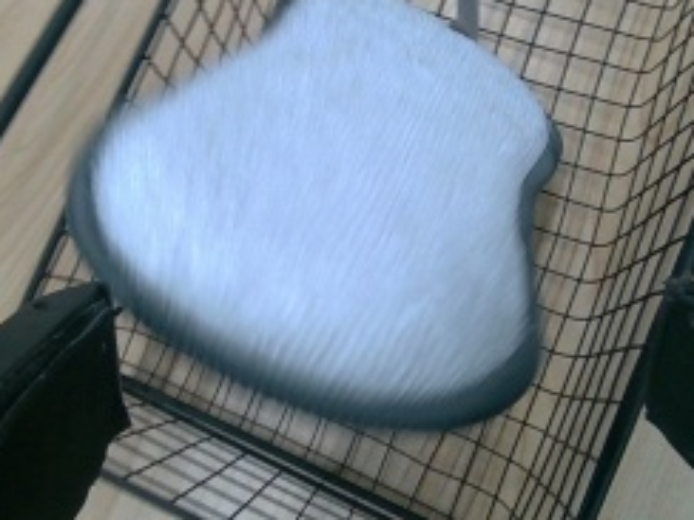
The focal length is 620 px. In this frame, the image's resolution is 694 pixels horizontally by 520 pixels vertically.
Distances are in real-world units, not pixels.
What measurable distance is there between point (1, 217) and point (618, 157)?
0.787 feet

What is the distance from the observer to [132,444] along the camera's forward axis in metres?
0.23

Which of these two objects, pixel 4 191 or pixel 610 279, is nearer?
pixel 610 279

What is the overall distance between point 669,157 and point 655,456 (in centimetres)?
10.2

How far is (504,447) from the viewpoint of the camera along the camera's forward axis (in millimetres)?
210

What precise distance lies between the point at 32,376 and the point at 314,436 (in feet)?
0.52

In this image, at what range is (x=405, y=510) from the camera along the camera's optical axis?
0.21m

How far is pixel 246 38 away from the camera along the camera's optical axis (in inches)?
9.71

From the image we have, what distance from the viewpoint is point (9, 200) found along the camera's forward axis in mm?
247

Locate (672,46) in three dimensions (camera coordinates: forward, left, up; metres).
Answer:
(0.226, -0.116, 0.076)

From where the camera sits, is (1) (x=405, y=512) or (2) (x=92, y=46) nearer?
(1) (x=405, y=512)

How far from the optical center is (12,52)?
0.26 m

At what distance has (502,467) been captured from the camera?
20.9 centimetres

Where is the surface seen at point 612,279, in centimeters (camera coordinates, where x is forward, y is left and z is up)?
(21.6, -9.1, -0.7)

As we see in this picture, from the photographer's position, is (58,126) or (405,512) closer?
(405,512)

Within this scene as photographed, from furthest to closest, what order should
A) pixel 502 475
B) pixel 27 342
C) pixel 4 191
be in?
pixel 4 191
pixel 502 475
pixel 27 342

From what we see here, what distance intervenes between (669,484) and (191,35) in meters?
0.24

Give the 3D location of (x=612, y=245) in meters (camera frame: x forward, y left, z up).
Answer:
(0.218, -0.092, 0.005)

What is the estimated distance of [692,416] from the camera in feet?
0.29

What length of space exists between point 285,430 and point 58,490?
0.496ft

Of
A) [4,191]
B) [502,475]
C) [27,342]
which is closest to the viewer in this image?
[27,342]

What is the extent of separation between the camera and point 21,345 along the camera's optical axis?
70mm

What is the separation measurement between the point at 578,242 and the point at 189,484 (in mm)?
166
